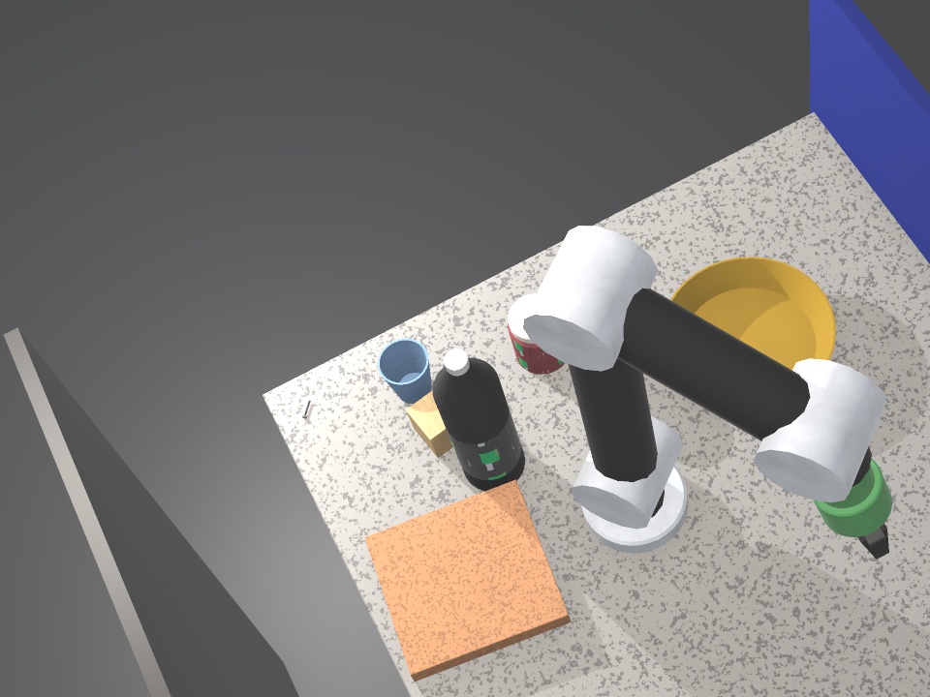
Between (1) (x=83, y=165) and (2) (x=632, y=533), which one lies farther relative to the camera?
(1) (x=83, y=165)

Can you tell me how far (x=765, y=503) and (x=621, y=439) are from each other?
13.47 inches

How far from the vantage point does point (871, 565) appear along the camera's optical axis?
2.380 metres

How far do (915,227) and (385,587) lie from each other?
0.892m

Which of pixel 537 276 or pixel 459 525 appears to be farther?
pixel 537 276

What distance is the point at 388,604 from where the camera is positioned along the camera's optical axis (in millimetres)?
2436

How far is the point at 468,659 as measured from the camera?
2.405m

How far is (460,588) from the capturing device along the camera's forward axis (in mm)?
2430

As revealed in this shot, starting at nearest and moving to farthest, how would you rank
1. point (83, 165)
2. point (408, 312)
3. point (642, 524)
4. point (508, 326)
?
point (642, 524), point (508, 326), point (408, 312), point (83, 165)

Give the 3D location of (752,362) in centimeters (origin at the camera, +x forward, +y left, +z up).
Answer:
(195.6, -30.8, -1.5)

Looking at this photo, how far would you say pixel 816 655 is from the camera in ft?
7.663

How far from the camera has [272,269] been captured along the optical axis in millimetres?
3867

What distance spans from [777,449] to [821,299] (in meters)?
0.636

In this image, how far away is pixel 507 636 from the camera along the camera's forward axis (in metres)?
2.387

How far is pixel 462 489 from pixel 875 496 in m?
0.658

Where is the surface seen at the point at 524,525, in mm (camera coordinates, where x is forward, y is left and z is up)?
(2457, -80, -238)

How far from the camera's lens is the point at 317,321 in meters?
3.787

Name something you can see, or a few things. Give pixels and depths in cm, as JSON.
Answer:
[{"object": "bottle", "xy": [478, 421], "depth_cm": 233.1}, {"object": "box", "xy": [466, 581], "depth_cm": 243.3}]
